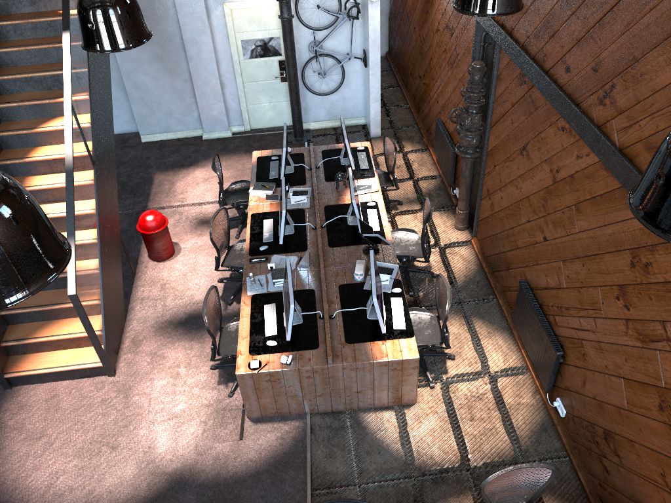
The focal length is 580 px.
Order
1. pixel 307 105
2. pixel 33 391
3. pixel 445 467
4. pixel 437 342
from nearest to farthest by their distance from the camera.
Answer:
1. pixel 445 467
2. pixel 437 342
3. pixel 33 391
4. pixel 307 105

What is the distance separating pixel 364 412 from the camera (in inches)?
233

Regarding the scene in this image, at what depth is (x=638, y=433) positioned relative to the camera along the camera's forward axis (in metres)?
4.27

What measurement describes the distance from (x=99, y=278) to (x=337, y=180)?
3141 millimetres

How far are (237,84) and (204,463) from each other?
666 cm

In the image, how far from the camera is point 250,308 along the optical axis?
6094 millimetres

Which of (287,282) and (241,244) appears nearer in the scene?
(287,282)

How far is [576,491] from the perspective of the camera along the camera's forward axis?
518 centimetres

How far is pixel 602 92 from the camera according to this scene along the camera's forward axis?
4.24 meters

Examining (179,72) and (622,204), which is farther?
(179,72)

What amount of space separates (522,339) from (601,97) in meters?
2.85

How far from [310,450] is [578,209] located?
3.30m

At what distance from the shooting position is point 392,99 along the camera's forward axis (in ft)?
37.0

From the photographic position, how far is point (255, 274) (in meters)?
6.51

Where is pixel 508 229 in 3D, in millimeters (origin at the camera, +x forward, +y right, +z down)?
(6558, 1956, -248)

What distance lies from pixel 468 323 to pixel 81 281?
425cm

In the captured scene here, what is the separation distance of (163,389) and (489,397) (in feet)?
11.4

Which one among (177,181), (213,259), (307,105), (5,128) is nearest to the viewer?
(5,128)

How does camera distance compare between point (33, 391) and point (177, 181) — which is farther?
point (177, 181)

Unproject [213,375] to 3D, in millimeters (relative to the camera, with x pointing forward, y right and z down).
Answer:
(6381, -1335, 1364)

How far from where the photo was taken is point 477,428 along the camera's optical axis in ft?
18.7

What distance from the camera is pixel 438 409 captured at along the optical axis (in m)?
5.90

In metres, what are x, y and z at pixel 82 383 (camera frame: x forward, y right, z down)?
(6.39, -2.78, 1.45)
